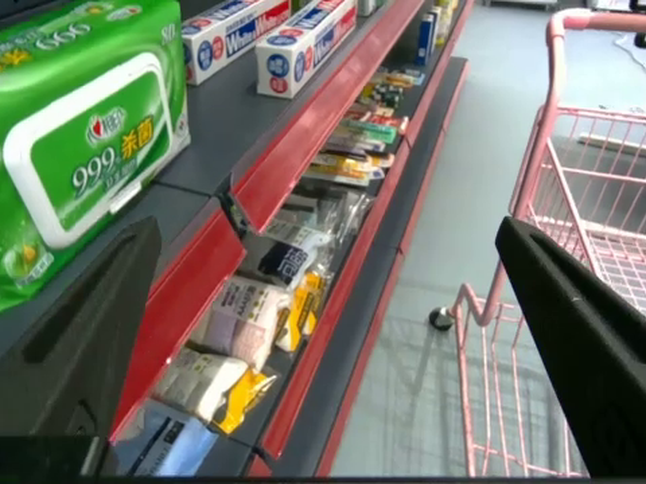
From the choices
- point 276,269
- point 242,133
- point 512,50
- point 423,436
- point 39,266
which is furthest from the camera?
point 512,50

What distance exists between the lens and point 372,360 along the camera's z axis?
4.110 ft

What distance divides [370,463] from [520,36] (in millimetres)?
2826

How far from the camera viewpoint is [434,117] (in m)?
1.927

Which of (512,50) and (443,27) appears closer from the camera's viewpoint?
(443,27)

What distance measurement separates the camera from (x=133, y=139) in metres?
0.257

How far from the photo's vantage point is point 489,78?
8.153 ft

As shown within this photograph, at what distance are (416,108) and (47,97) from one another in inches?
46.56

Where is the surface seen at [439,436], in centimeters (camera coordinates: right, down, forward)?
(28.9, 48.7, 112.0)

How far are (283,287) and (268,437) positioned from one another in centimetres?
21.1

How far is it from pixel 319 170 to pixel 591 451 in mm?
936

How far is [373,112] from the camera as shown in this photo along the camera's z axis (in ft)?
4.072

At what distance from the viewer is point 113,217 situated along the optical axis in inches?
10.87

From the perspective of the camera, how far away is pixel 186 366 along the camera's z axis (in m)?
0.613

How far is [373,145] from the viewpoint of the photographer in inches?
44.00

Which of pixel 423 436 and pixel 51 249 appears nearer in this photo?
pixel 51 249

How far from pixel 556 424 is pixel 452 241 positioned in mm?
660

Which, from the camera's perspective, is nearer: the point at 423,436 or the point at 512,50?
the point at 423,436

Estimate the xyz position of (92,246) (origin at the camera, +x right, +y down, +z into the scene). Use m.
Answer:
(-0.137, 0.003, 0.257)

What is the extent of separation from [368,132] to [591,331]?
1.100 meters

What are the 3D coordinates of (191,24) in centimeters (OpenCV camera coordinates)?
(-12.5, -20.6, 41.8)

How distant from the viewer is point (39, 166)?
0.674 feet

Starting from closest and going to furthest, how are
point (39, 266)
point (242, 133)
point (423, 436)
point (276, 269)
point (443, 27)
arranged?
point (39, 266)
point (242, 133)
point (276, 269)
point (423, 436)
point (443, 27)
